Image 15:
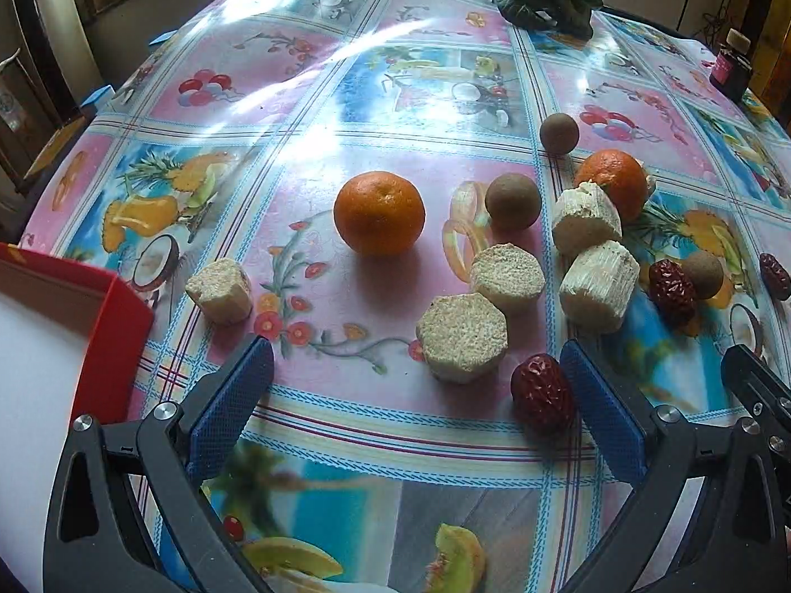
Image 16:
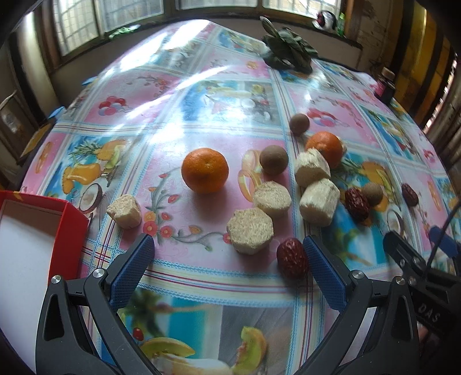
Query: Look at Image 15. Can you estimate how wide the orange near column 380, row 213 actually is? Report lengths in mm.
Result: 33 millimetres
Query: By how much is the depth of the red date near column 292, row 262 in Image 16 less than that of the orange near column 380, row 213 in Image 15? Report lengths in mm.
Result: 22 millimetres
